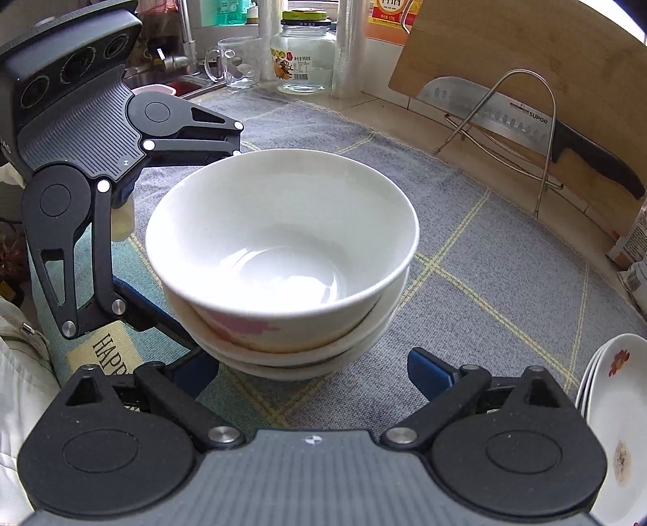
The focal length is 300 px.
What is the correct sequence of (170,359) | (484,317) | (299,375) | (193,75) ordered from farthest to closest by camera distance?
(193,75), (484,317), (170,359), (299,375)

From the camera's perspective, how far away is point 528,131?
0.773ft

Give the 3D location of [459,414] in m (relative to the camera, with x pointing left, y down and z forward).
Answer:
(-0.038, 0.036, 0.065)

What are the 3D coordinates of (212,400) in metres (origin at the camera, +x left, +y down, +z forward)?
(0.056, 0.069, 0.151)

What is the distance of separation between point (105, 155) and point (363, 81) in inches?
18.35

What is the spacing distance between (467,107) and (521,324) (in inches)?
9.77

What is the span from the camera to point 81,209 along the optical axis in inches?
4.39

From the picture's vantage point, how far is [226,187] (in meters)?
0.14

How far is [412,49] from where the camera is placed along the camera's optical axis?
288mm

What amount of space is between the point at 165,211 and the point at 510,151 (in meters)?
0.40

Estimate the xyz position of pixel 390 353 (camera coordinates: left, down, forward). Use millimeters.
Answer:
(-47, 46, 174)

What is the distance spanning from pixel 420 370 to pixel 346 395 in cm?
5.4

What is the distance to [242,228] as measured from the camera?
0.15 metres

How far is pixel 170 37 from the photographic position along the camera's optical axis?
665 millimetres

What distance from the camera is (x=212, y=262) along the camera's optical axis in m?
0.14

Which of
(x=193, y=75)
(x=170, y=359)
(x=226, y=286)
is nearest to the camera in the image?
(x=226, y=286)

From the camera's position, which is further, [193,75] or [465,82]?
[193,75]

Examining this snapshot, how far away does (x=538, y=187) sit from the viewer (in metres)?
0.31

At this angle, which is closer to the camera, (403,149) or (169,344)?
(169,344)

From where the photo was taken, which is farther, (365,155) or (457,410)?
(365,155)

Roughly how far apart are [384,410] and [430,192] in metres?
0.21

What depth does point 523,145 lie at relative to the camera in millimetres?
249

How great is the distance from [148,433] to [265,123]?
377mm
